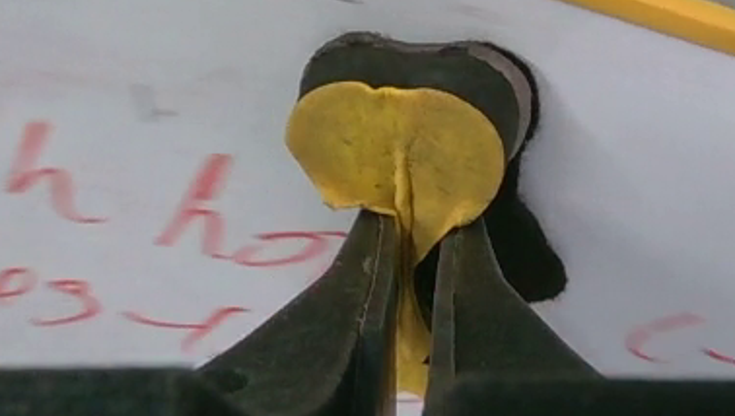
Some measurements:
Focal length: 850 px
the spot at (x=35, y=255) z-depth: 20.2cm.
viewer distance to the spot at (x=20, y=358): 23.7cm.
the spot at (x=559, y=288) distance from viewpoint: 16.5cm.
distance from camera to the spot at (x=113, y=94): 15.9cm.
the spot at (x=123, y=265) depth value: 19.8cm.
